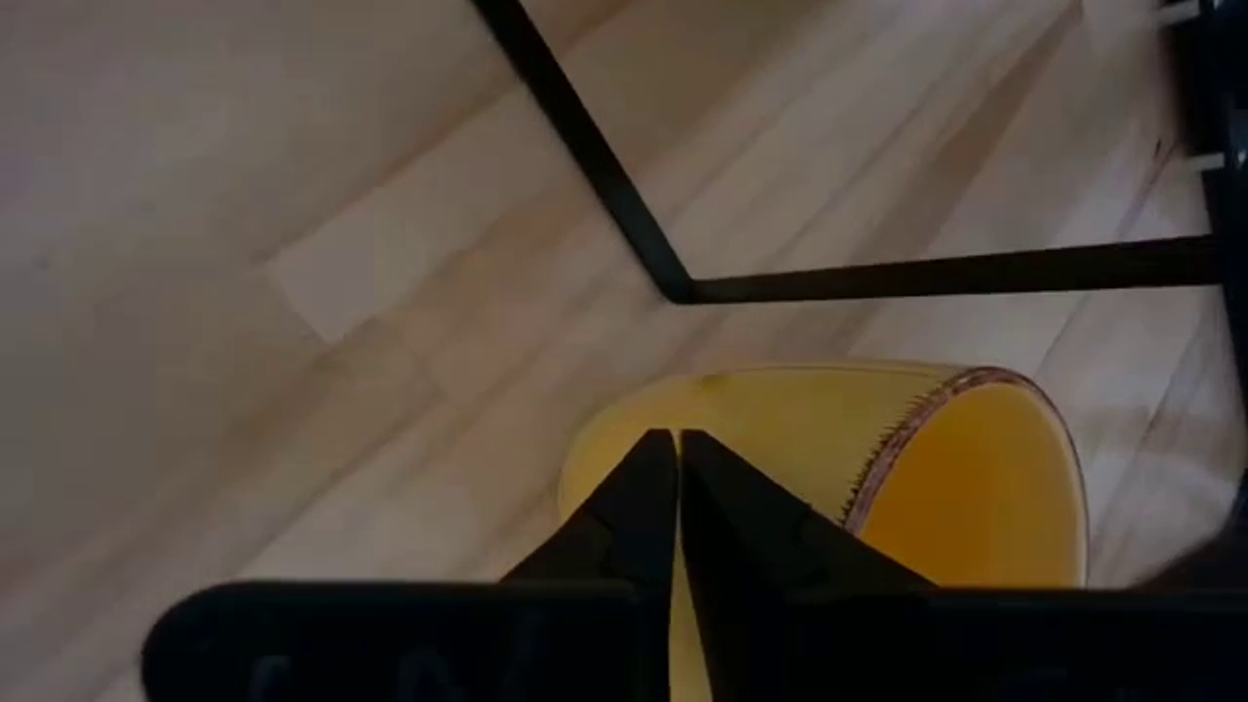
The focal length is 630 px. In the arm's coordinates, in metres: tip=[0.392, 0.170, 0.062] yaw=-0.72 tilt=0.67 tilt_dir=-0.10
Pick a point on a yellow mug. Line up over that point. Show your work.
Yellow mug: at (872, 439)
Spot straight below the gripper: (525, 435)
Offset right in the image ≈ 0.019 m
Offset up in the image ≈ 0.006 m
Image right, in the arm's axes = (cos(yaw), sin(yaw)) = (cos(-0.72), sin(-0.72)) = (0.752, -0.659)
Image up, in the arm's axes = (-sin(yaw), cos(yaw)) = (0.659, 0.752)
Move = offset right × image right + offset up × image up = 0.019 × (0.752, -0.659) + 0.006 × (0.659, 0.752) = (0.018, -0.008) m
Target = tip + move = (0.392, 0.170) + (0.018, -0.008) = (0.410, 0.162) m
Distance to move = √(0.018² + (-0.008)²) = 0.01970 m
Lined up already (within 0.02 m)? 0.01970 < 0.02, so yes
